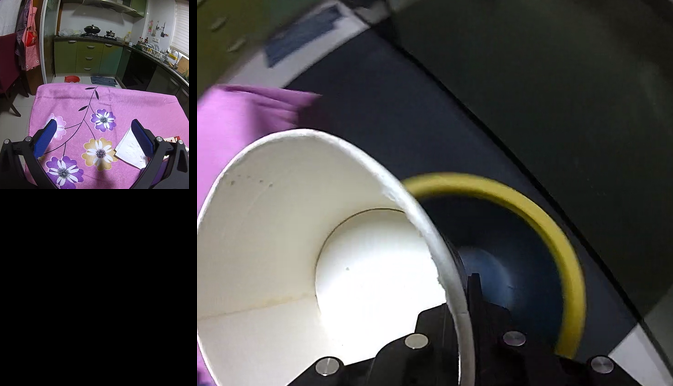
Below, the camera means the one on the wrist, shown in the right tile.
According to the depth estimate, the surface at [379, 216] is 0.17m from the camera.
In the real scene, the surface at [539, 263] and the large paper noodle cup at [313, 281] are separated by 0.19m, point to point.
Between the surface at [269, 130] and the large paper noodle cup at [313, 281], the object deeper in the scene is the surface at [269, 130].
